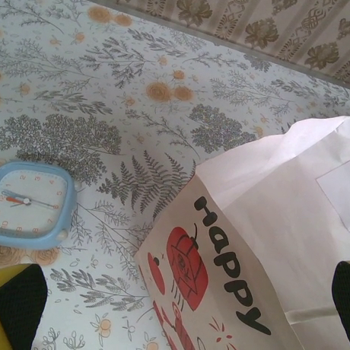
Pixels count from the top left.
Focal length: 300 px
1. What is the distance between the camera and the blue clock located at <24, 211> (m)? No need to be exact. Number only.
0.32
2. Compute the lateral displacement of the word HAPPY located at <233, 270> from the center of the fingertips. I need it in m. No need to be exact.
0.02 to the right
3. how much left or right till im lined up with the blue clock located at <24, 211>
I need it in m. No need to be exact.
0.17 to the left
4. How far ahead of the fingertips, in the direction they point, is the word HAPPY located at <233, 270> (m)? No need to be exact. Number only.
0.03
